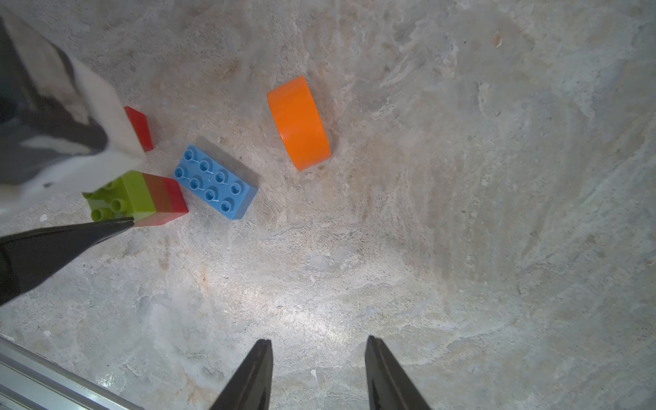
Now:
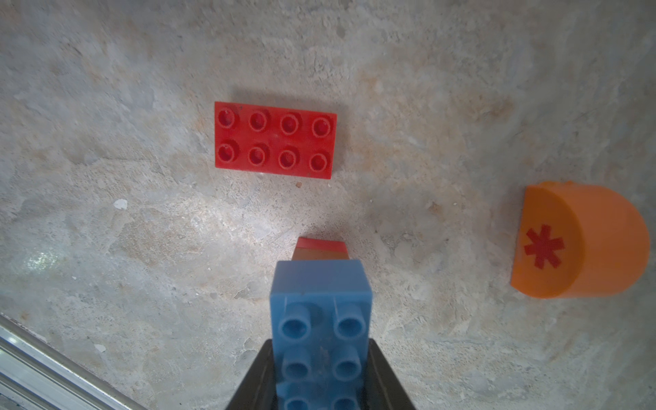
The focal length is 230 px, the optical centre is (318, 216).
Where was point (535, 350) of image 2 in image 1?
[346, 215]
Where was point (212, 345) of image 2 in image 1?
[117, 302]
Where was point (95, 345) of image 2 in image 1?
[44, 332]
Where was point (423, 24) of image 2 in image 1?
[173, 44]
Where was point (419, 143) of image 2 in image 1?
[197, 106]
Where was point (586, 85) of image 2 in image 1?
[275, 31]
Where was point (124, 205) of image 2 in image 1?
[45, 218]
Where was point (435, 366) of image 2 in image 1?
[277, 259]
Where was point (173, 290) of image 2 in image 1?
[84, 267]
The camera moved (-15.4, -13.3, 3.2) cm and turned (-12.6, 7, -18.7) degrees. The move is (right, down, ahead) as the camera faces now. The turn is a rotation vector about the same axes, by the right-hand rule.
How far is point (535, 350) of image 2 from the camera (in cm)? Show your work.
Same point in image 1: (346, 215)
Lens distortion: small, but non-square pixels can throw off triangulation
Estimated depth ≈ 17.0 cm
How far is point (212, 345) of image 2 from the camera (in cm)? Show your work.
Same point in image 1: (117, 302)
Lens distortion: small, but non-square pixels can throw off triangulation
Estimated depth ≈ 17.5 cm
